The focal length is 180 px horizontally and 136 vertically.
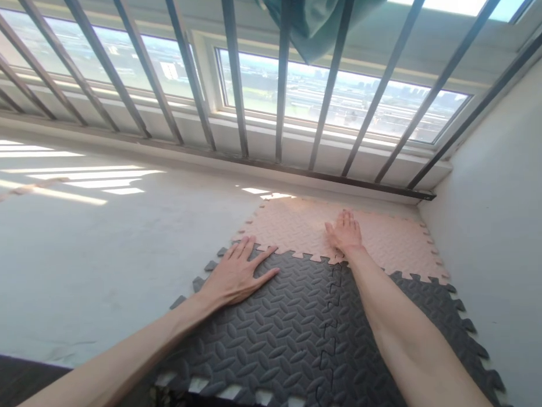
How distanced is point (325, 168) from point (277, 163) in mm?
171

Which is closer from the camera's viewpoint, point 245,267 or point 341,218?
point 245,267

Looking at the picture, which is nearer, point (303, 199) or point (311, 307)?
point (311, 307)

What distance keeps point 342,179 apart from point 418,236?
358mm

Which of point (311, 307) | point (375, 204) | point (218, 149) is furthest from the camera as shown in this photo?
point (218, 149)

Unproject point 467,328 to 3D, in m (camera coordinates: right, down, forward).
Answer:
(0.398, 0.344, 0.276)

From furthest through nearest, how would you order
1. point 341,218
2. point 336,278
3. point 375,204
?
1. point 375,204
2. point 341,218
3. point 336,278

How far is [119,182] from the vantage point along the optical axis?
0.76 metres

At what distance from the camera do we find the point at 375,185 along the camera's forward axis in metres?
0.58

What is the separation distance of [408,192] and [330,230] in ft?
1.19

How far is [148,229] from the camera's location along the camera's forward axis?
56.8 cm

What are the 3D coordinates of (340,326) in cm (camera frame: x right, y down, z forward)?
(12.7, 30.7, 31.1)

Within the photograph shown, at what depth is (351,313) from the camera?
32.8 centimetres

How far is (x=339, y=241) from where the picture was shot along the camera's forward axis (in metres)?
0.43

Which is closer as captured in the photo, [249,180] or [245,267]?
[245,267]

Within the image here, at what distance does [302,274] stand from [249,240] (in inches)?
7.09

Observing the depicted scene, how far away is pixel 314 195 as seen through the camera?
69.5cm

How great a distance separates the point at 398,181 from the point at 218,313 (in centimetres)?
71.5

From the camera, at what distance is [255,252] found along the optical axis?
47.4cm

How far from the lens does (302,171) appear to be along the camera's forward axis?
26.12 inches

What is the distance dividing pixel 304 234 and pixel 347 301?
0.781ft

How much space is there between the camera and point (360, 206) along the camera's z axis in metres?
0.62

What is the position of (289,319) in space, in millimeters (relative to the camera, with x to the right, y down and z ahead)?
(35, 288, 336)
